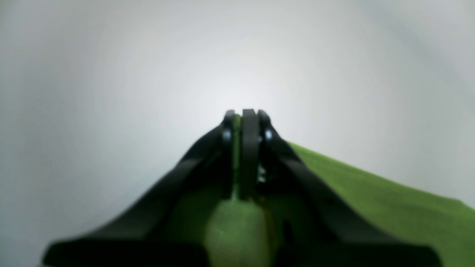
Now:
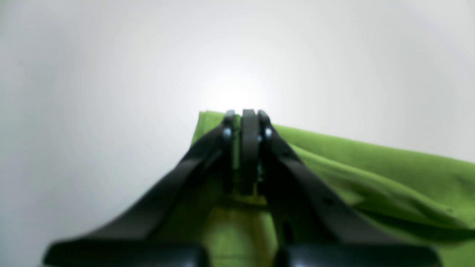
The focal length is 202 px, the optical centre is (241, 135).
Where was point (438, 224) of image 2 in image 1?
out of view
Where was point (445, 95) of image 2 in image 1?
out of view
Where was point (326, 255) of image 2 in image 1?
on the gripper
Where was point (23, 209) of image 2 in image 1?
out of view
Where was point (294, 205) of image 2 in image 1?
on the gripper
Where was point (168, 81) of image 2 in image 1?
hidden
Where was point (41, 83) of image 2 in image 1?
out of view
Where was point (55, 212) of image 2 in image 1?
out of view
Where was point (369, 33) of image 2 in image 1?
[424, 124]
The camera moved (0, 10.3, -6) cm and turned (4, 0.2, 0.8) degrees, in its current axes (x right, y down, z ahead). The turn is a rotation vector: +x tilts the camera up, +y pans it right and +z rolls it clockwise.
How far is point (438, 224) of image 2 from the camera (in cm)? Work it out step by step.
Same point in image 1: out of view, so can't triangulate
Estimated depth ≈ 13.3 cm
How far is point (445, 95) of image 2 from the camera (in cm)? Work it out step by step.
Same point in image 1: out of view, so can't triangulate
Estimated depth ≈ 18.0 cm
